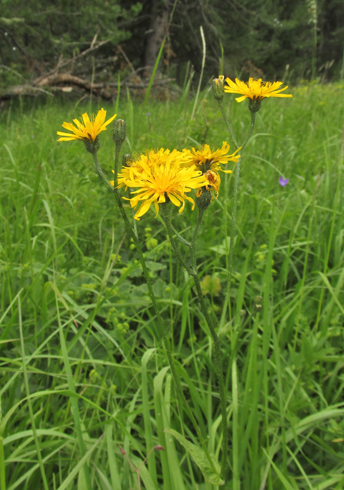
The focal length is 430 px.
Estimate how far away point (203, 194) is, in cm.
24.7
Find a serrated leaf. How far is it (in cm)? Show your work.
Pixel: (200, 459)
Opposite edges: (172, 429), (223, 484)
Size in the image = sqrt((223 - 172)**2 + (484 - 429)**2) = 75 px
True size ~ 4.3 cm
Distance from the camera = focal length * true size / size in the image = 430 * 4.3 / 75 = 24.7 cm
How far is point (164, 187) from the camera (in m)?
0.227
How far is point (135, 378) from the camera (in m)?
0.343
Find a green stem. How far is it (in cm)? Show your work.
Pixel: (152, 295)
Opposite edges: (95, 154), (215, 470)
Size in the image = sqrt((215 - 95)**2 + (470 - 154)**2) = 338 px
True size ~ 18.4 cm
Distance from the camera = focal length * true size / size in the image = 430 * 18.4 / 338 = 23.4 cm
